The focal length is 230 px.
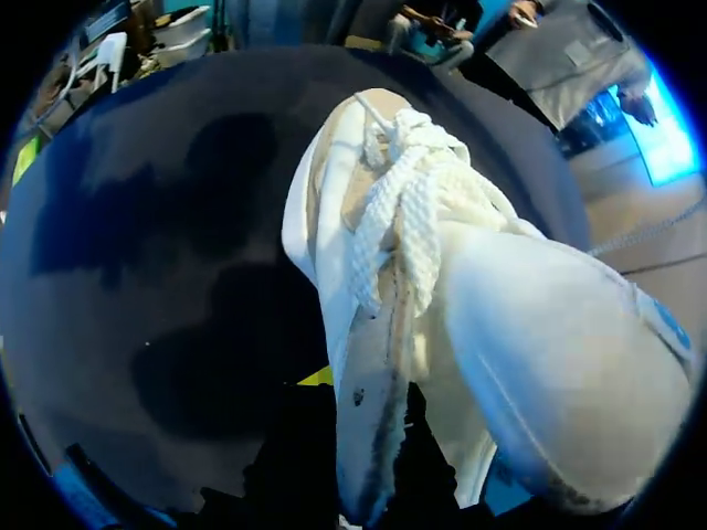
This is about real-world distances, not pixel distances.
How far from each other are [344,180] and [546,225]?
0.416m

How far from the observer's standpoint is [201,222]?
0.170 meters

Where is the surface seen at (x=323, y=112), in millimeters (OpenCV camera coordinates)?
(-31, -176, 215)

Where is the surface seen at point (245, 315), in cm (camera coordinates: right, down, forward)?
(-8.4, 3.6, 17.1)

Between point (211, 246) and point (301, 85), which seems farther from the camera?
point (301, 85)

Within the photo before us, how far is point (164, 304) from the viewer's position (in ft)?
0.499

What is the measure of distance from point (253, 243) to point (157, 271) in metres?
0.096

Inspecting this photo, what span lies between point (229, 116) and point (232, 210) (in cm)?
11.8

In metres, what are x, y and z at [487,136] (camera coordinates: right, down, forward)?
(0.227, -0.224, 0.293)

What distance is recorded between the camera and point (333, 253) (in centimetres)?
9.3

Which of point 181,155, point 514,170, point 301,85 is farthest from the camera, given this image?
point 514,170

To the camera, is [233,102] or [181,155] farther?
[233,102]

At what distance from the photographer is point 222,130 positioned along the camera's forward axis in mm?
183

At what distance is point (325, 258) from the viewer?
94mm

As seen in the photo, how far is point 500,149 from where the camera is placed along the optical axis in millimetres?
298

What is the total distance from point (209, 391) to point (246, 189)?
0.180 meters

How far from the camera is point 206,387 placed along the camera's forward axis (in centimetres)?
15.2

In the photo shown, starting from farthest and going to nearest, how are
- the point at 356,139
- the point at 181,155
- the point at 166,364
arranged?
the point at 181,155, the point at 166,364, the point at 356,139

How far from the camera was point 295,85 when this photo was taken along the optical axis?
0.693 ft

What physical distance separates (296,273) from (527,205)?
0.368 meters

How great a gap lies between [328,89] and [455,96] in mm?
232

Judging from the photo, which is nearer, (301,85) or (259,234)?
(259,234)

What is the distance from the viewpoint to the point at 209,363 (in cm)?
15.7
